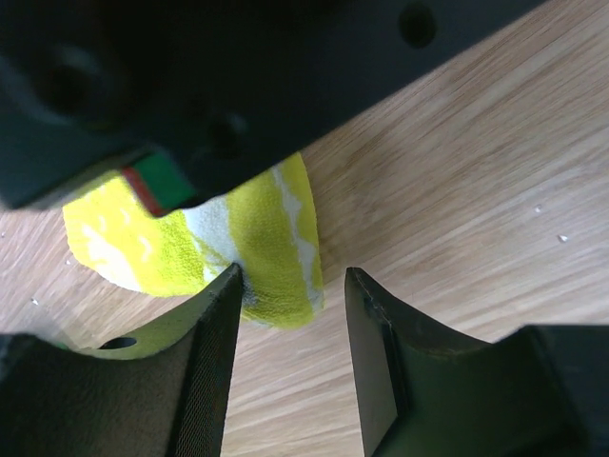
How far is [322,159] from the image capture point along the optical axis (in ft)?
0.47

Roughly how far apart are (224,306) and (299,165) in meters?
0.05

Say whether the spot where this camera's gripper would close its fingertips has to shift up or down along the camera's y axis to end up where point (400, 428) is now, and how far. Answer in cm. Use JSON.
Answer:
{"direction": "down", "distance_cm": 2.2}

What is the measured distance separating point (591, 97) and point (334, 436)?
18.8 cm

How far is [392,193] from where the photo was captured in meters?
0.14

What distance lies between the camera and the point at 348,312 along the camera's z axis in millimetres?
141

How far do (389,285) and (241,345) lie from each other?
0.306ft

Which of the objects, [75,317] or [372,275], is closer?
[372,275]

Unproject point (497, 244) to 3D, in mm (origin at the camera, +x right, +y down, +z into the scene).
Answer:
(67, 5, 130)

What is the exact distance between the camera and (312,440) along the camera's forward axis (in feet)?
0.68

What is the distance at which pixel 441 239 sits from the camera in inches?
5.41

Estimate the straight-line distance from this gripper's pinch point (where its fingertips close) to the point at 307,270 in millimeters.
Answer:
11

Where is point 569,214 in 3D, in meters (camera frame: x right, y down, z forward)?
(0.084, -0.005, 0.118)

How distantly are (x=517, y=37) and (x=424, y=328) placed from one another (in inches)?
3.45

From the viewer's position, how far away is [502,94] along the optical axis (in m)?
0.11

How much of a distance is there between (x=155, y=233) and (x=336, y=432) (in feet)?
0.46

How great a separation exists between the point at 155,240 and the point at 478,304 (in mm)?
137

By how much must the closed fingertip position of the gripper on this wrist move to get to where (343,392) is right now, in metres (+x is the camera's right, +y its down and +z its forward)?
(0.022, 0.062, 0.036)

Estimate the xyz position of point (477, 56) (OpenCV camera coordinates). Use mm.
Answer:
(52, -53, 112)

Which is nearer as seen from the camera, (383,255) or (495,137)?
(495,137)

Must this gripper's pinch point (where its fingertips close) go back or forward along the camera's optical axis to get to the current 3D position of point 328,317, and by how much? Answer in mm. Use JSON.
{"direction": "forward", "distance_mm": 22}

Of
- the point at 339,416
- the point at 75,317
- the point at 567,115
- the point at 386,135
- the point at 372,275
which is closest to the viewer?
the point at 567,115

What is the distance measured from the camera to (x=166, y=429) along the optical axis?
6.5 cm

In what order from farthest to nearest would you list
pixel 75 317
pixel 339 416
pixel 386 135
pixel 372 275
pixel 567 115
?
pixel 75 317
pixel 339 416
pixel 372 275
pixel 386 135
pixel 567 115

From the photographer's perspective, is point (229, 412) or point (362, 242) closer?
point (362, 242)

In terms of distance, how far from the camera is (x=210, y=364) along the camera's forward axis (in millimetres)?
93

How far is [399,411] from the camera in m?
0.07
